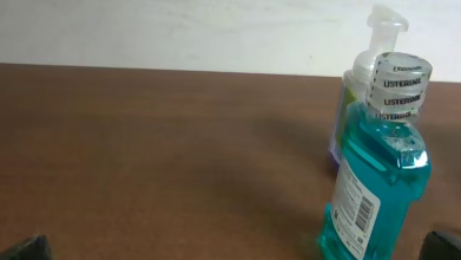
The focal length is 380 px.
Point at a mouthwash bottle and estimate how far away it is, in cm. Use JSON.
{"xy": [386, 168], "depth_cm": 22.5}
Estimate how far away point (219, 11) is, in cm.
58.1
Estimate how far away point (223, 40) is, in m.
0.60
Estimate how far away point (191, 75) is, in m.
0.61
